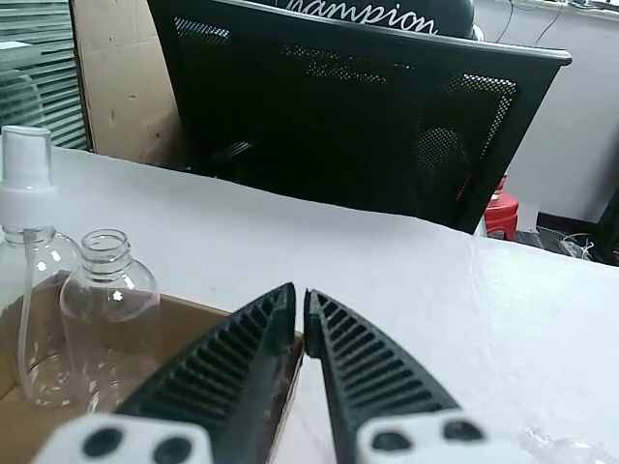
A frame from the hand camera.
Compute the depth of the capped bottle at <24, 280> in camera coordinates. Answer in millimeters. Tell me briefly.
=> Roughly 195 millimetres.
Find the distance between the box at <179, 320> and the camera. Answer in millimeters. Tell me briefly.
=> It's about 247 millimetres away.
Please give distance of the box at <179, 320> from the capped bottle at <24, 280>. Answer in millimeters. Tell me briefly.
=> approx 79 millimetres
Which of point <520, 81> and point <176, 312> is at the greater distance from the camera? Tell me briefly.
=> Point <520, 81> sits farther back.
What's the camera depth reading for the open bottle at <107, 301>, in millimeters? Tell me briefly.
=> I'd say 182 millimetres.
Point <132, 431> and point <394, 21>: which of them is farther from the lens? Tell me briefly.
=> It would be point <394, 21>.
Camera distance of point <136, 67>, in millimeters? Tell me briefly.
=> Looks like 1178 millimetres.
